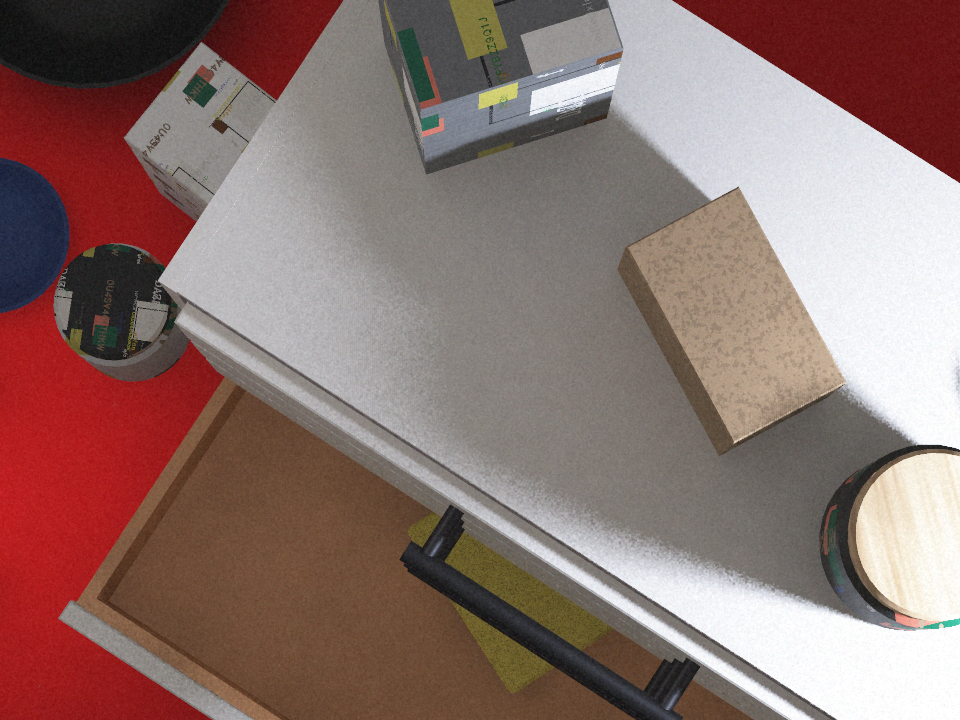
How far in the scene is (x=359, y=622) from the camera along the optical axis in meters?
1.812

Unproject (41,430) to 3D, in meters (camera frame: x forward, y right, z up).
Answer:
(1.924, -0.267, -0.043)

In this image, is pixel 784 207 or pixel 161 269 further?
pixel 161 269

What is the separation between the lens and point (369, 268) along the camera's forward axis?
1478 mm

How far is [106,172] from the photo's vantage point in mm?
1939

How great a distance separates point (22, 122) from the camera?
1.942m

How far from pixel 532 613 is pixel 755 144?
400mm

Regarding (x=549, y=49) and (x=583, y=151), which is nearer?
(x=549, y=49)

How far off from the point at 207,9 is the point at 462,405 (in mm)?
521

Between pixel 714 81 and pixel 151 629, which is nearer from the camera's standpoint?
pixel 714 81

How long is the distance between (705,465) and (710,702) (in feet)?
1.213

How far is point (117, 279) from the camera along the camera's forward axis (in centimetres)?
181.0

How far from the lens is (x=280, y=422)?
1823mm

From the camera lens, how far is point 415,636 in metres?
1.811

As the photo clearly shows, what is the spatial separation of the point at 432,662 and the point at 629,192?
42.4 cm

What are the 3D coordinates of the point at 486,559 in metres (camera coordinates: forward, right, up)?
(1.788, 0.004, -0.113)

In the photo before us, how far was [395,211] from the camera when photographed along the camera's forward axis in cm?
148.1
